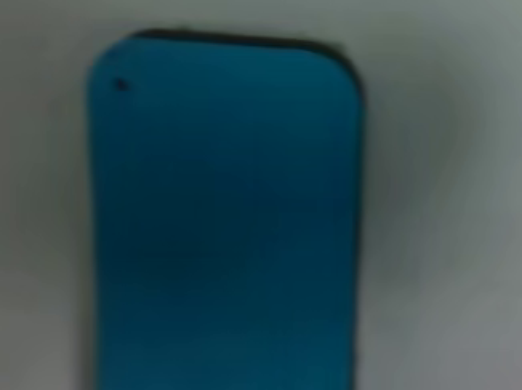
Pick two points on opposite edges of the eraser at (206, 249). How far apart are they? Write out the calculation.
Physical size: about 5.2 cm
Opposite edges: (95, 249), (357, 249)
Size in the image = 357 - 95 = 262 px
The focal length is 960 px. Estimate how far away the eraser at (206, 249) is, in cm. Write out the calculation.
Distance from the camera = focal length * physical size / size in the image = 960 * 5.2 / 262 = 19.1 cm
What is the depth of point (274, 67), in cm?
18.1
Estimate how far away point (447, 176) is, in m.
0.186
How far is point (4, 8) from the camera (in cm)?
19.4
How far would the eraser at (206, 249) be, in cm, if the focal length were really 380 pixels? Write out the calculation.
Distance from the camera = focal length * physical size / size in the image = 380 * 5.2 / 262 = 7.5 cm
